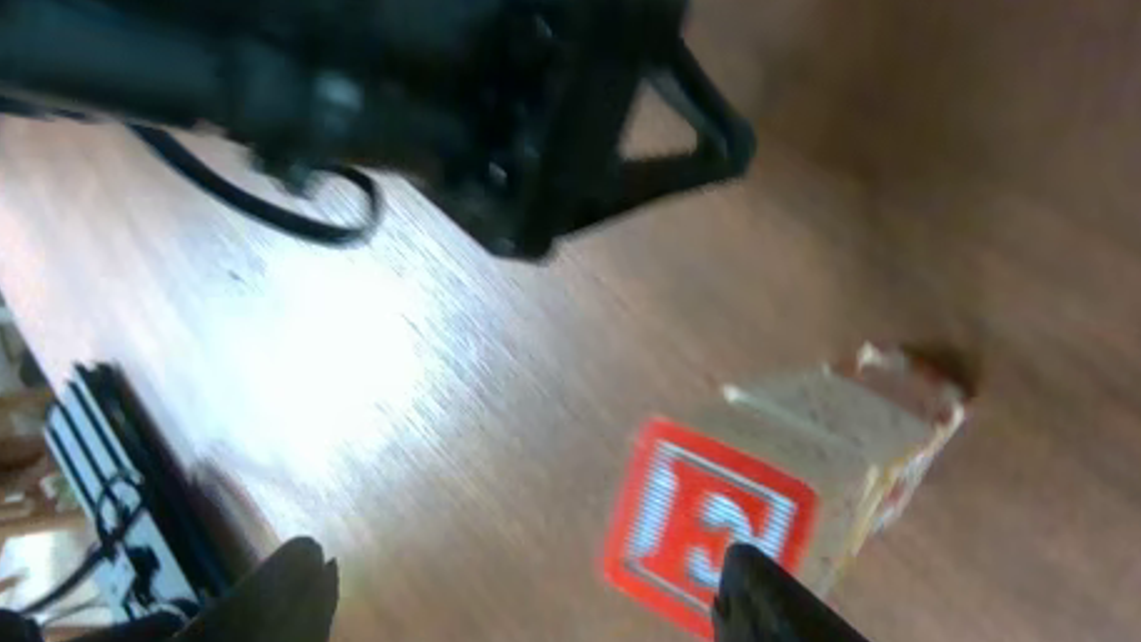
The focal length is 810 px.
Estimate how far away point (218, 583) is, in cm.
42.0
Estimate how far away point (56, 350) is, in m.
0.546
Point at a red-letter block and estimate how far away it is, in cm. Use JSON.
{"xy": [705, 500], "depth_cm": 12.6}
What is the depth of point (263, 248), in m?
0.422
